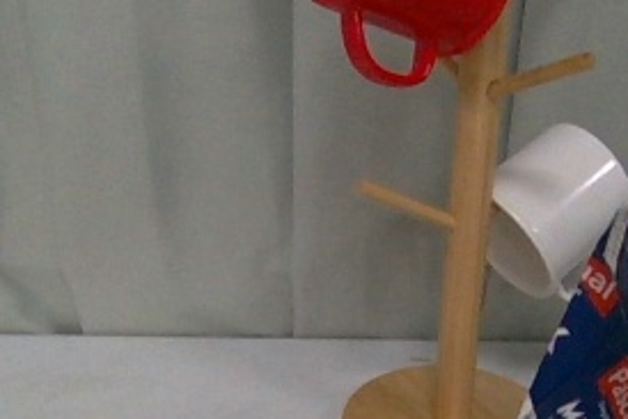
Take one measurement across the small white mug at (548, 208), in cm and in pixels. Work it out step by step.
True size: about 8.6 cm
Edges: (504, 278), (595, 137)
Size in the image = sqrt((595 - 504)^2 + (278 - 137)^2) = 168 px
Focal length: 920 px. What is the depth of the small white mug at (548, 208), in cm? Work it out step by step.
Distance = focal length * true size / size in the image = 920 * 8.6 / 168 = 47.1 cm
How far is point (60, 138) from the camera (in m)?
0.515
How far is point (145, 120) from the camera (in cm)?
51.1
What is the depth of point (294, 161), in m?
0.525
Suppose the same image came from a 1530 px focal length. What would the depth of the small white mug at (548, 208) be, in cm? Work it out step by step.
Distance = focal length * true size / size in the image = 1530 * 8.6 / 168 = 78.3 cm
